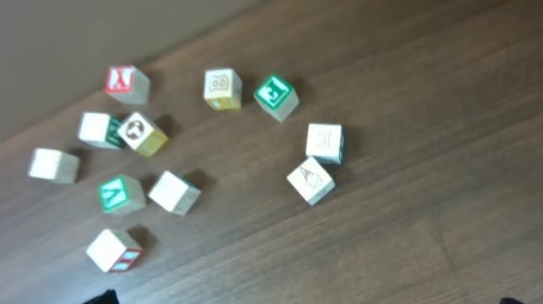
**Question:** With a dark bar growing down from the image's top, would the green-faced cube at x=277, y=98 stay uncovered longer than the stray cube at x=54, y=167?
(A) no
(B) yes
**Answer:** A

**Question:** Which of the green-faced cube at x=277, y=98 or the stray cube at x=54, y=167 survives longer if the picture is cropped upward from its bottom?
(A) the stray cube
(B) the green-faced cube
**Answer:** B

**Question:** Which one, the stray cube at x=54, y=167 or the plain whitish cube at x=325, y=146, is not the rightmost of the two?
(A) the stray cube
(B) the plain whitish cube
**Answer:** A

